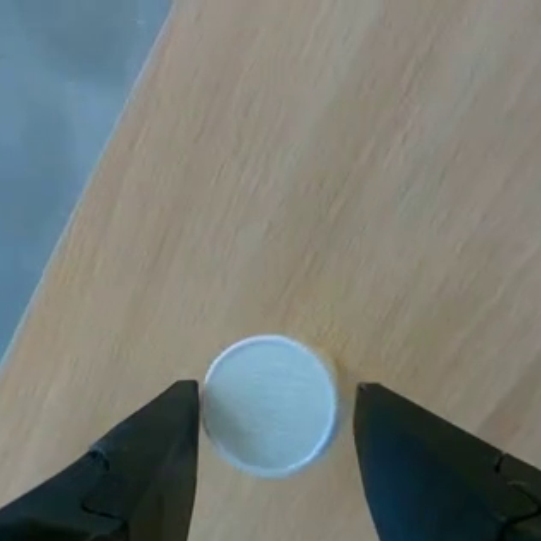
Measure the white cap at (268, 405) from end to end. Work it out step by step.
Actual span ≈ 2.4 cm
Edge pixels: (208, 375), (332, 437)
Apparent span = √((332 − 208)² + (437 − 375)²) = 139 px
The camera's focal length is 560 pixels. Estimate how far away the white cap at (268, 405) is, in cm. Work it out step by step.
Distance = focal length × actual span / apparent span = 560 × 2.4 / 139 = 9.7 cm
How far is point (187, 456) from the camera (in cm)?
8.9
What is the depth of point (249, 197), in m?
0.17
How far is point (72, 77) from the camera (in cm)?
109.9
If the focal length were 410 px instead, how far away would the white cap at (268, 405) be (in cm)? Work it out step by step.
Distance = focal length × actual span / apparent span = 410 × 2.4 / 139 = 7.1 cm
